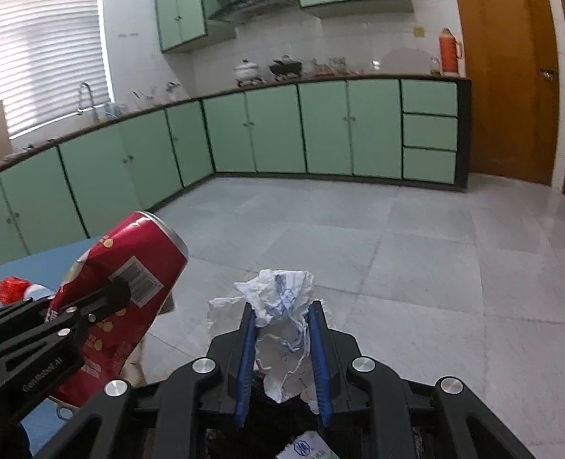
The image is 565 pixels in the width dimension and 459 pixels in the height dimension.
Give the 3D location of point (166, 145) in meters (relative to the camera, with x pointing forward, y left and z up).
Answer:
(2.132, 0.923, 0.671)

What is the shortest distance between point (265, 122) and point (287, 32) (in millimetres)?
988

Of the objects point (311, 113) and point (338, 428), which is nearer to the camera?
point (338, 428)

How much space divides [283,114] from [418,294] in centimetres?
165.5

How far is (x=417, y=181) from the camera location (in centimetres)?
187.2

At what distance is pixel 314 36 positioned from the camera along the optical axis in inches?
85.46

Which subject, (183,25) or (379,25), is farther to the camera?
(183,25)

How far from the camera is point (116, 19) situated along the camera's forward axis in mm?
1871

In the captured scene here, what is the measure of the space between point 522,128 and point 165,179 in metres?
2.997

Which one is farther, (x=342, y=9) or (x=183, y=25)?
(x=183, y=25)

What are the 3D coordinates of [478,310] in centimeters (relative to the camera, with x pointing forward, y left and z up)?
(86.6, -71.7, -29.3)

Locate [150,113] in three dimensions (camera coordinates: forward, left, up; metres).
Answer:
(1.935, 1.004, 0.883)

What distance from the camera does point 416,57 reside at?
1.892m

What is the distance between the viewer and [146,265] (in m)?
0.177

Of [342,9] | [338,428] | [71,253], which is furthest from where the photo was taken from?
[342,9]

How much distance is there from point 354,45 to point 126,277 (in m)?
2.582

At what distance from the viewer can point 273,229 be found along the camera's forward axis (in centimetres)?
161.7

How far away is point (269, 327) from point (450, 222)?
1623mm

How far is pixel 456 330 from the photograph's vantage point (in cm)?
81.4

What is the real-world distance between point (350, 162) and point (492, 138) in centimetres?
129.5

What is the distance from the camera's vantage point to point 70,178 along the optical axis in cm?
146.2

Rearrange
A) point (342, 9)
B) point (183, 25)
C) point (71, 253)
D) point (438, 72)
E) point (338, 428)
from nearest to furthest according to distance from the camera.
point (338, 428) → point (71, 253) → point (438, 72) → point (342, 9) → point (183, 25)

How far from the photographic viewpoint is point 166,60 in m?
2.517
